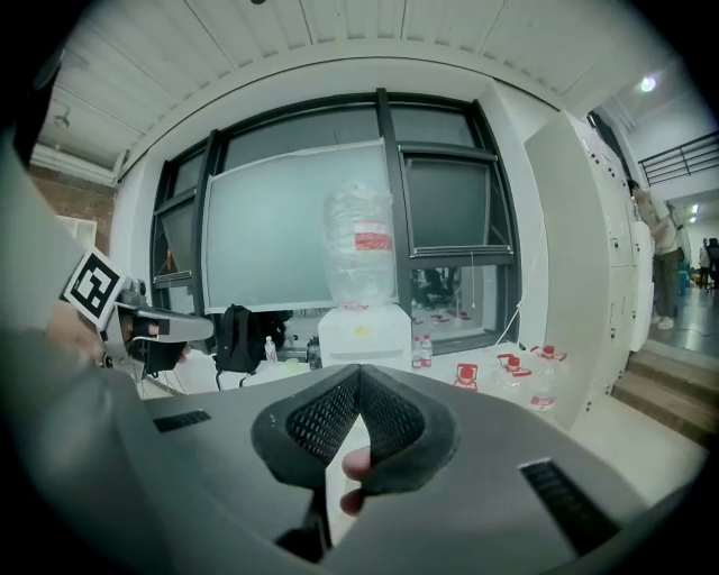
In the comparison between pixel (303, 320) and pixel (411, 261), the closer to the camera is pixel (411, 261).
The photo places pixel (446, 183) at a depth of 45.5 in.
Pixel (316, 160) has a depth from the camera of 46.0 in.
